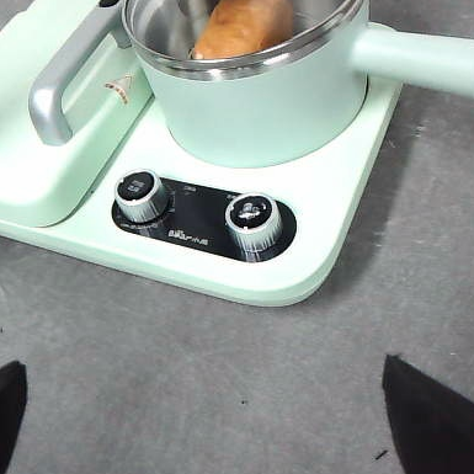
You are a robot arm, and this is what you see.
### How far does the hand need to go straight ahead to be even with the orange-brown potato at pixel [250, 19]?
26.9 centimeters

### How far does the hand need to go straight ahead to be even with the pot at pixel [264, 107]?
24.8 centimeters

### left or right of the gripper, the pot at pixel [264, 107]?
right

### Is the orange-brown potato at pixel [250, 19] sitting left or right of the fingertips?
right

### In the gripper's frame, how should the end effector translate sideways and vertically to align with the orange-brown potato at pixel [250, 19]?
2.8 centimeters to the right; 7.8 centimeters up

